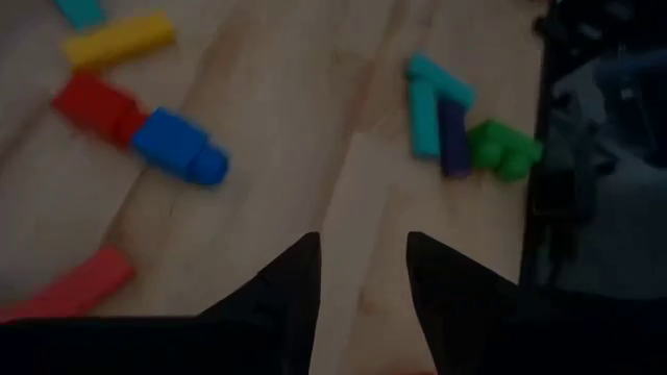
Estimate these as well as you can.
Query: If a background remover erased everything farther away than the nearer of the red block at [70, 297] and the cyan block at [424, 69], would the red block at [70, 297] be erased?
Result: no
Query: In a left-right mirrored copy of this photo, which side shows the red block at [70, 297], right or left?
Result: right
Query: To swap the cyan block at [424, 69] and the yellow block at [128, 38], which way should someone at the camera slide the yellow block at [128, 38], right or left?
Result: right
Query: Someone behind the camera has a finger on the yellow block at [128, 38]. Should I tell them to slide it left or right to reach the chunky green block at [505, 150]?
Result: right
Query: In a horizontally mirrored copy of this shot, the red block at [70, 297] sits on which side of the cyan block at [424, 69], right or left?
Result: right
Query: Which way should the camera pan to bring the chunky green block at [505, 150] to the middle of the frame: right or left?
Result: right
